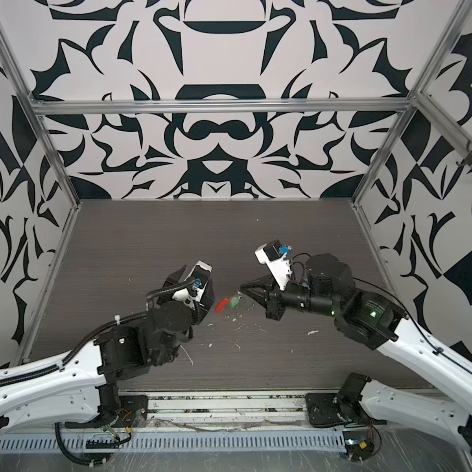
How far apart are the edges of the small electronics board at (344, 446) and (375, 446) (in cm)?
7.2
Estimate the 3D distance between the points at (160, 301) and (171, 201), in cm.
69.9
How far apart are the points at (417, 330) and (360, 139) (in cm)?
79.9
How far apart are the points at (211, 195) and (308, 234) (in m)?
0.42
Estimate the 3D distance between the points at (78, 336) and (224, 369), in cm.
46.6
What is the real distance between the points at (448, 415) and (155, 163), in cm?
102.7
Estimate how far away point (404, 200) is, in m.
1.00
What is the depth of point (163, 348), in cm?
49.6
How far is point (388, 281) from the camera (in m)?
1.04
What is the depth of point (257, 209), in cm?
126.4
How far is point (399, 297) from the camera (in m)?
1.01
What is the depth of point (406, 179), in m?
0.99
